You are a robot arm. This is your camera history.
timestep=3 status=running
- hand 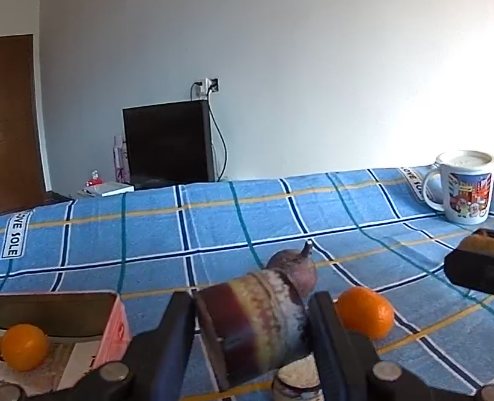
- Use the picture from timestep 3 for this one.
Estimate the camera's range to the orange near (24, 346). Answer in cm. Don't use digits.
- Twenty-two centimetres
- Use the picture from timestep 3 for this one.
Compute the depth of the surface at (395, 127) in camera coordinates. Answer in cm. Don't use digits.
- One hundred twenty-eight centimetres
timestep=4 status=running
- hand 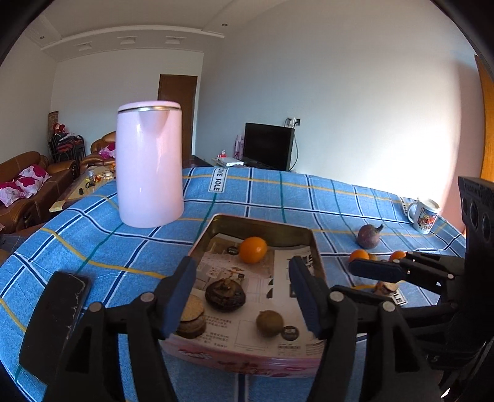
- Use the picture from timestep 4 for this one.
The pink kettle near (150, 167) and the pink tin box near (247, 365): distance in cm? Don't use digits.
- Twenty-nine centimetres
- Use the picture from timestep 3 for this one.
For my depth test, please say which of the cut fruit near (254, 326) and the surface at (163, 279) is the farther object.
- The surface at (163, 279)
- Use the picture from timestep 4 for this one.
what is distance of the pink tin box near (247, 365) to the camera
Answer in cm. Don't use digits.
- Eleven centimetres
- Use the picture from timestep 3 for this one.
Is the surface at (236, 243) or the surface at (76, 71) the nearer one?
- The surface at (236, 243)
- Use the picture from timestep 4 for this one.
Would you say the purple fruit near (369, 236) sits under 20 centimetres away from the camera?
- Nope
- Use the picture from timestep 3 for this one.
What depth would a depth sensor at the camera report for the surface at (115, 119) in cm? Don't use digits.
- Two hundred sixty-five centimetres
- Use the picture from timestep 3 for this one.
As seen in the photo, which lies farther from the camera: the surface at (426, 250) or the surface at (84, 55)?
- The surface at (84, 55)
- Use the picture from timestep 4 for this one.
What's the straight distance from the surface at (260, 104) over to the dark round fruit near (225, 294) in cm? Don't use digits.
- Two hundred thirty-eight centimetres
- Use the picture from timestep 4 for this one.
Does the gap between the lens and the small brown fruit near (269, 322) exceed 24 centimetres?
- Nope
